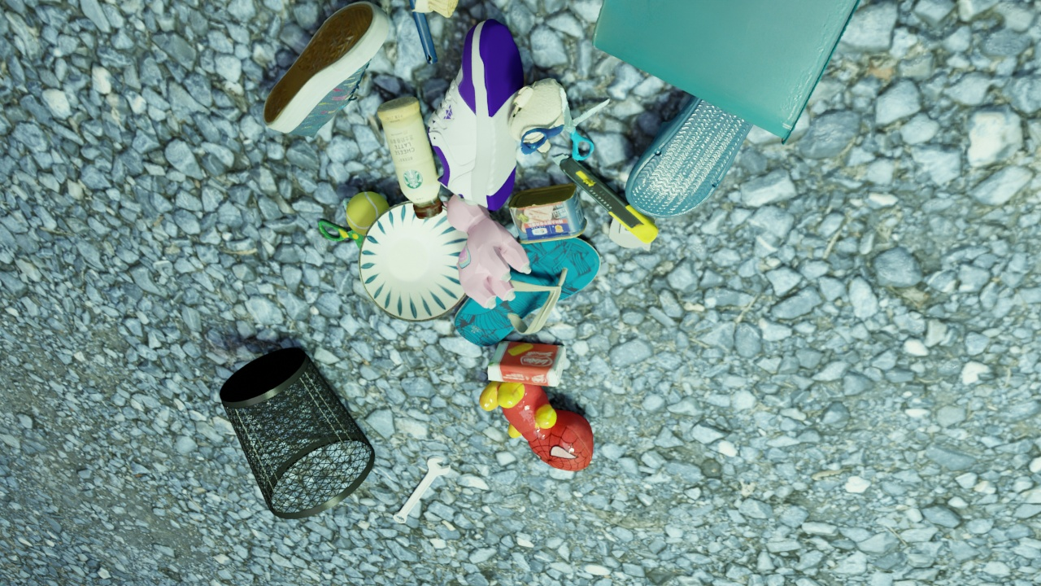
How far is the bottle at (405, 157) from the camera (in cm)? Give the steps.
Edges: (395, 98), (430, 217)
Physical size across the line of sight ≈ 16.8 cm
Size in the image = √((430 - 395)² + (217 - 98)²) = 124 px
Focal length ≈ 750 px
Depth = focal length × physical size / size in the image = 750 × 16.8 / 124 = 101.6 cm
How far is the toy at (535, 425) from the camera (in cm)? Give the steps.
Edges: (486, 385), (590, 461)
Physical size across the line of sight ≈ 21.6 cm
Size in the image = √((590 - 486)² + (461 - 385)²) = 129 px
Depth = focal length × physical size / size in the image = 750 × 21.6 / 129 = 125.6 cm
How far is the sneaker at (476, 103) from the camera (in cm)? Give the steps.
Edges: (488, 19), (472, 202)
Physical size across the line of sight ≈ 23.5 cm
Size in the image = √((488 - 472)² + (202 - 19)²) = 184 px
Depth = focal length × physical size / size in the image = 750 × 23.5 / 184 = 95.8 cm
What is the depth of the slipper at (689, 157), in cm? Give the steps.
Edges: (724, 111), (645, 214)
Physical size across the line of sight ≈ 15.9 cm
Size in the image = √((724 - 645)² + (214 - 111)²) = 130 px
Depth = focal length × physical size / size in the image = 750 × 15.9 / 130 = 91.7 cm
